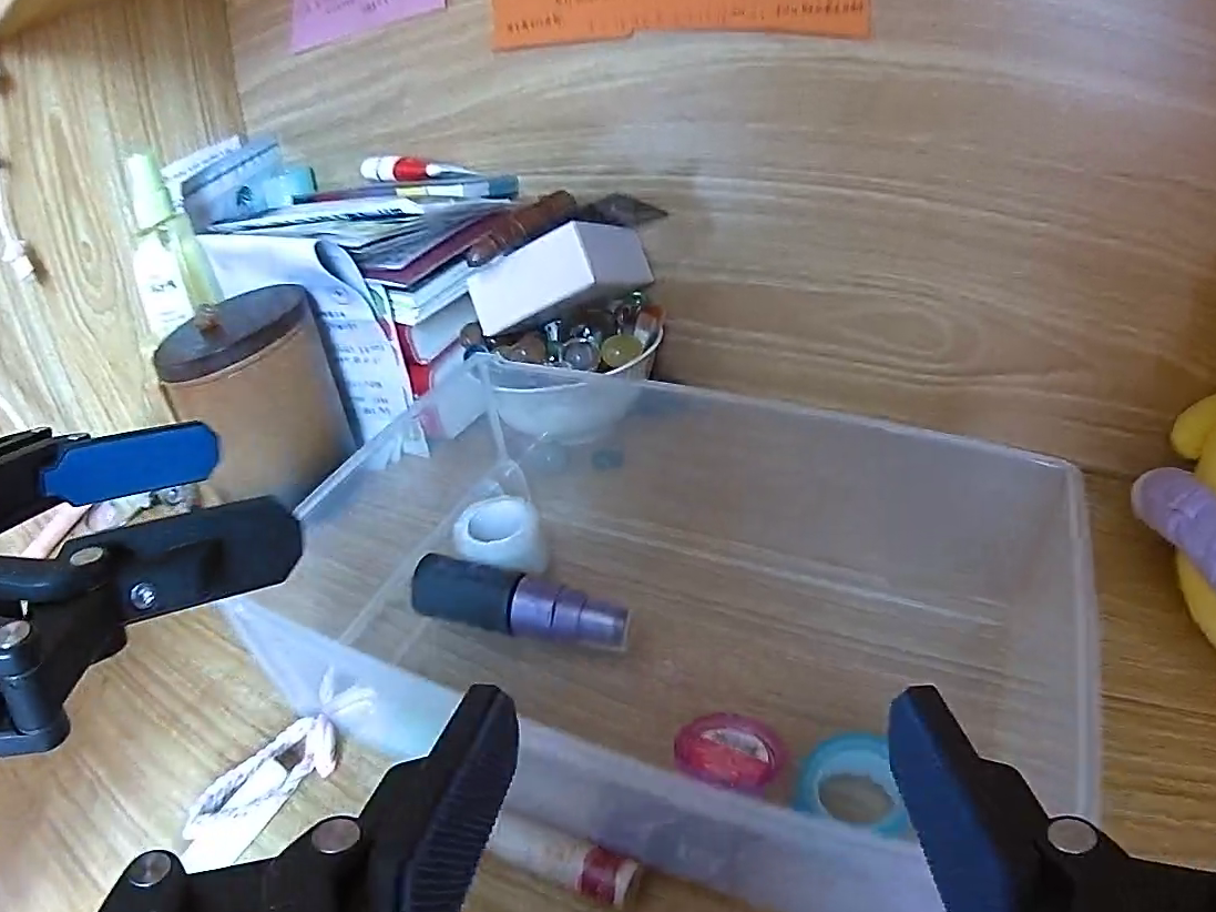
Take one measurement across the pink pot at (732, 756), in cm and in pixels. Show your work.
Physical size ~ 3.6 cm
Edge pixels: (675, 736), (783, 765)
Size in pixels = sqrt((783 - 675)**2 + (765 - 736)**2) = 112 px
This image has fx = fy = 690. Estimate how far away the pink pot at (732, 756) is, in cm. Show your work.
Depth = focal length * physical size / size in pixels = 690 * 3.6 / 112 = 22.2 cm
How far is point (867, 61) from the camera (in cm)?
25.8
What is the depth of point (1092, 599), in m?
0.174
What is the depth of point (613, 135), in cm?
32.6
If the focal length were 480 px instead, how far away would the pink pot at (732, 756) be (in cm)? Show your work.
Depth = focal length * physical size / size in pixels = 480 * 3.6 / 112 = 15.4 cm
